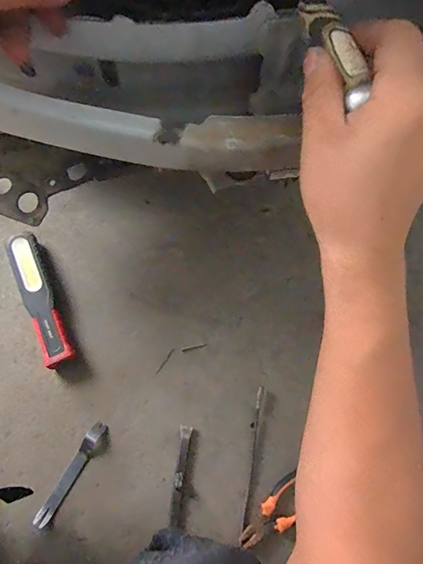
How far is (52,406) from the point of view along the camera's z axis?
0.650m

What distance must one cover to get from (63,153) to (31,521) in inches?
24.20

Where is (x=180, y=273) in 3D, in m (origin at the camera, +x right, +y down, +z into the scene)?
(-0.066, -0.017, 0.747)

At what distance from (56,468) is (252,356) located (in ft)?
1.315

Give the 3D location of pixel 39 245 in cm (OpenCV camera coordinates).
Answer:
(-36.0, -7.8, 73.5)

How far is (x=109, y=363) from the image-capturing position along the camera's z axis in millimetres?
679

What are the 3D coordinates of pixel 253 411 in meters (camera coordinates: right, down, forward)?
(0.077, 0.239, 0.647)

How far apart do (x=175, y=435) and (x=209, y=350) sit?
0.545 ft

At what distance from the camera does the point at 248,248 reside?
0.754 meters

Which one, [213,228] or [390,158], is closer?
[390,158]

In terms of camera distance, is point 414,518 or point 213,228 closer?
point 414,518

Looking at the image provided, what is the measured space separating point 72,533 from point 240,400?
35.1 centimetres

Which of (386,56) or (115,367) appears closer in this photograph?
(386,56)

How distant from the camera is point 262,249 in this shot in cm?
74.8

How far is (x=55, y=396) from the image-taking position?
2.149 ft

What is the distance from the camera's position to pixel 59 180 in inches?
23.24

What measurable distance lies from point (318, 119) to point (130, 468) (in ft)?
2.055

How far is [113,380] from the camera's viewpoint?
0.671 meters

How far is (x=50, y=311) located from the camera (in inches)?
26.86

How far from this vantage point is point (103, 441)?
0.627m

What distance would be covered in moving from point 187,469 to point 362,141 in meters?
0.602

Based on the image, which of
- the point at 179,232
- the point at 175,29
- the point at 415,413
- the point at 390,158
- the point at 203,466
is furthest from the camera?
the point at 179,232

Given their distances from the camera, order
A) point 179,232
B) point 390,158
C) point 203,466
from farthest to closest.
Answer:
point 179,232 > point 203,466 > point 390,158
